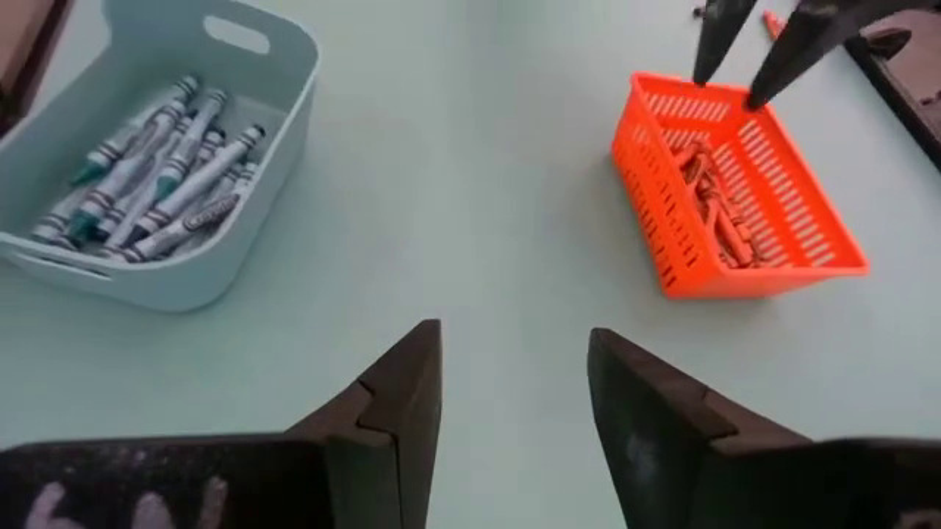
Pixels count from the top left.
Distance from the jaw tips to the blue-grey tray located at [147, 162] along the approach axis? Tell me briefly. 5.1 inches.
teleop check: sideways distance from claw to the blue-grey tray located at [147, 162]? Tell me briefly. I'd say 6.6 inches left.
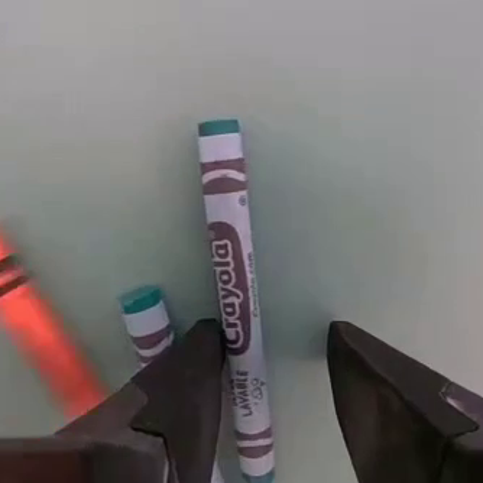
teleop check: sideways distance from claw to the orange crayon located at [25, 315]? Tell me briefly. I'd say 2.2 inches left.
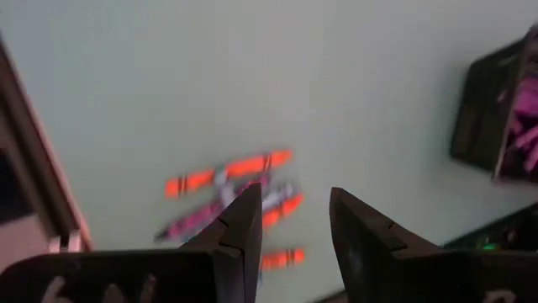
teleop check: sideways distance from claw to the black tray located at [492, 110]? Tell me briefly. I'd say 6.2 inches right.
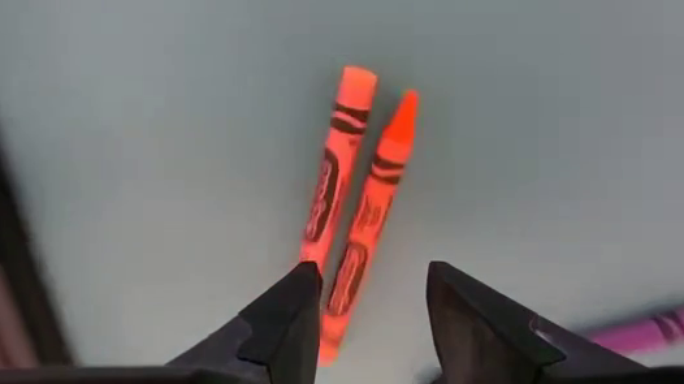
teleop check: sideways distance from claw to the purple crayon located at [656, 326]? Tell me briefly. I'd say 3.3 inches right.
